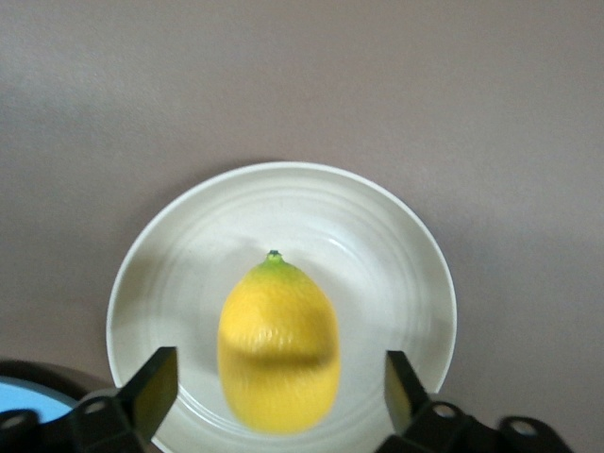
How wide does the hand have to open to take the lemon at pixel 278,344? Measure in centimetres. ~5.8 cm
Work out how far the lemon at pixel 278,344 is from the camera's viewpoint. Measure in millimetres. ~161 mm
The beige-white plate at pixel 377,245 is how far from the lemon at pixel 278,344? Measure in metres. ~0.087 m
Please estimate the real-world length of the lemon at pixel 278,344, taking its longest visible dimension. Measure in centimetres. ~8.7 cm
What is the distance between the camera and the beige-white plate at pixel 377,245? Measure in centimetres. ~21.4 cm
